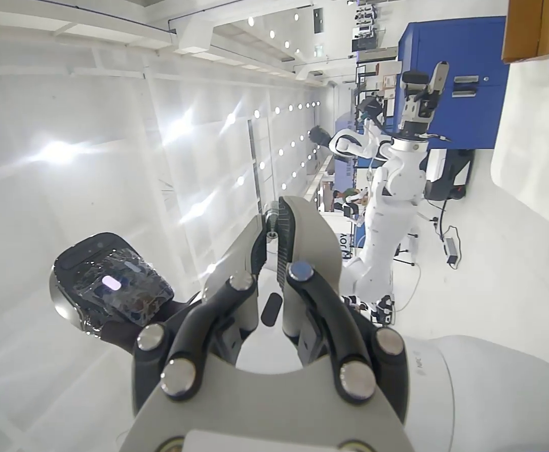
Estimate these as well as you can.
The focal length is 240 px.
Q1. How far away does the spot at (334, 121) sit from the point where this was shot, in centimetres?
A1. About 651.4 centimetres

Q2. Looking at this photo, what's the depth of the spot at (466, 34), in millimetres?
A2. About 1052 millimetres

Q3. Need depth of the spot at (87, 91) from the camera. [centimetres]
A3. About 285.4 centimetres

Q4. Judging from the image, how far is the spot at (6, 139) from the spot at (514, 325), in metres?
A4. About 4.777 metres

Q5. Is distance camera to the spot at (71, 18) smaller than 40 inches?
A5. No

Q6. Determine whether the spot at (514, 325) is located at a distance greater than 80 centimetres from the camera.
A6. Yes

